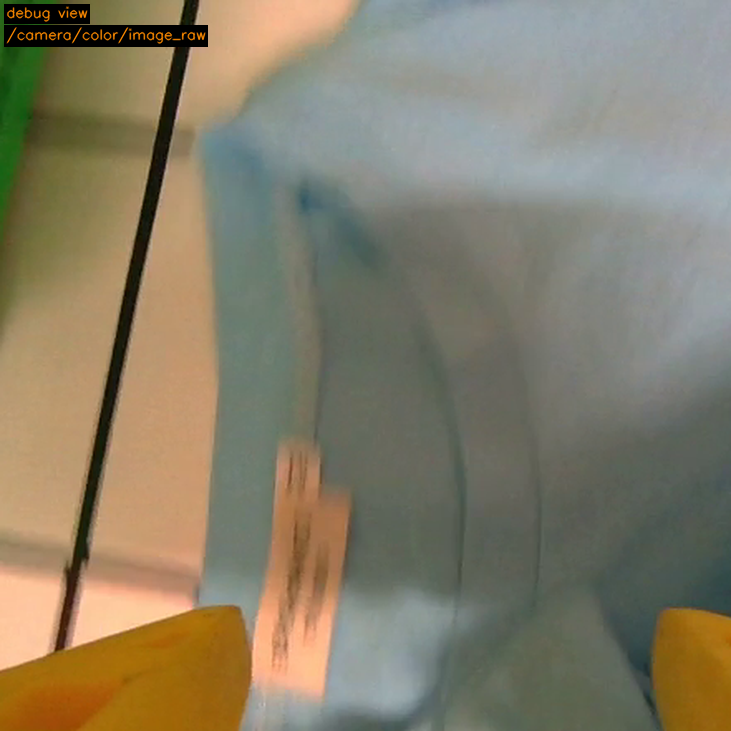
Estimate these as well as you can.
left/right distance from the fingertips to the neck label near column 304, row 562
About 1.2 inches to the left.
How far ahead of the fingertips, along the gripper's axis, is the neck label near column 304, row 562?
Around 1.6 inches to go.
